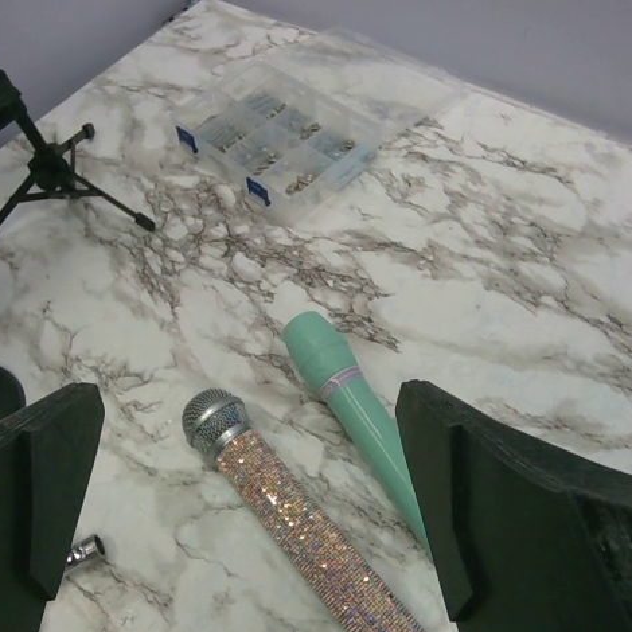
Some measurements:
I need to move sideways to line up with the glittery silver microphone at (366, 608), and the move is 6.6 centimetres to the right.
For the fingertips to be even with the teal microphone at (324, 359), the arm must advance 15.9 centimetres.
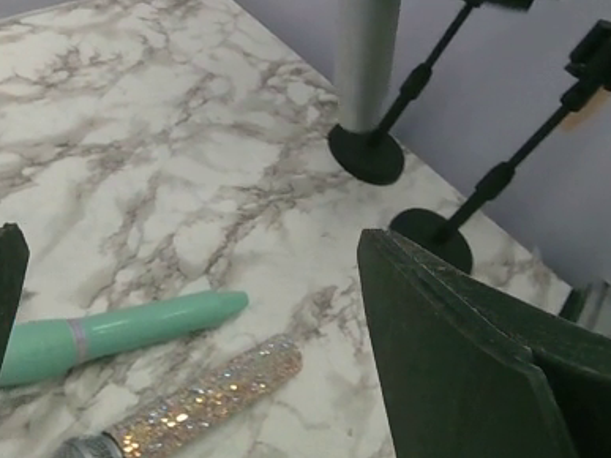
I need to move sideways to line up with the teal microphone, and the move is 12.3 centimetres to the left.
For the fingertips to be even with the teal microphone, the arm must advance 11.0 centimetres.
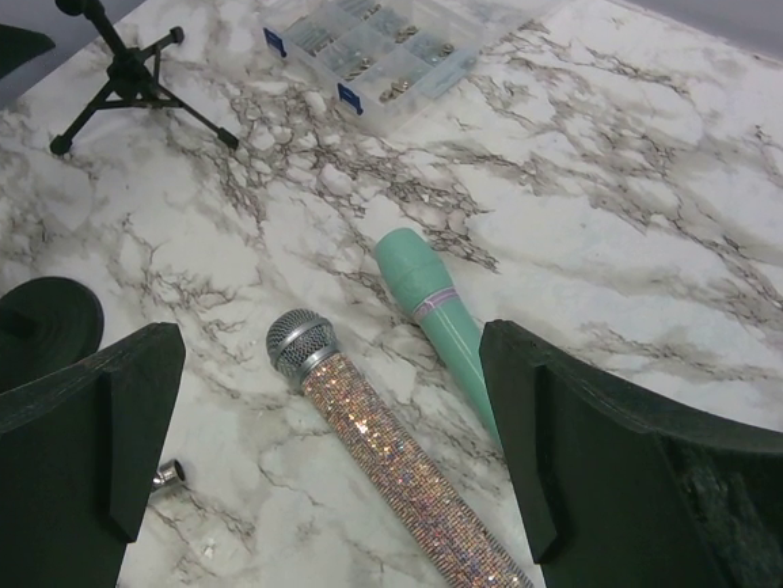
I need to move sideways to line up with the glittery silver microphone at (449, 533), and the move is 6.3 centimetres to the right.
For the fingertips to be even with the teal microphone at (417, 276), the arm must advance 15.9 centimetres.
